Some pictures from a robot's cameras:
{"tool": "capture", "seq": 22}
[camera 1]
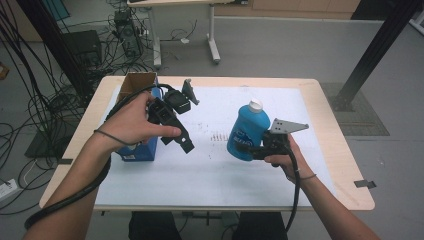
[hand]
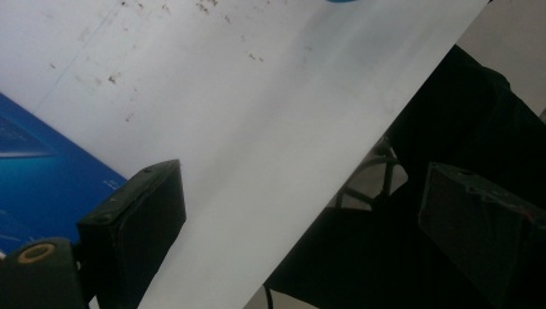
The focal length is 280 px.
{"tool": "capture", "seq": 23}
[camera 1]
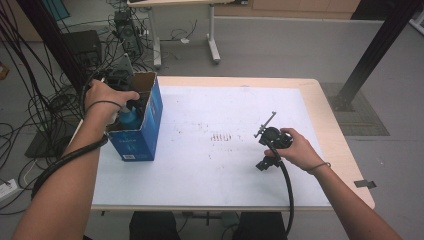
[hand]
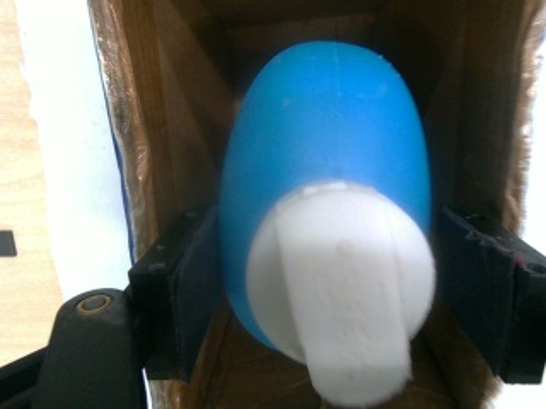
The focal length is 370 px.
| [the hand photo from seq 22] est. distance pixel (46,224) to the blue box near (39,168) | 66 mm |
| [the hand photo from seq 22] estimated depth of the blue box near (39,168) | 206 mm |
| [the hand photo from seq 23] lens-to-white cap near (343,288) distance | 48 mm |
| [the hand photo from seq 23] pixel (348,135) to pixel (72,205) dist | 265 mm |
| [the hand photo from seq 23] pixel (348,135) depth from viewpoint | 68 mm |
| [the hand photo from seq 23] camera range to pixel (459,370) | 96 mm |
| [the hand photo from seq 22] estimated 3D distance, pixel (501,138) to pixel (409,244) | 199 mm |
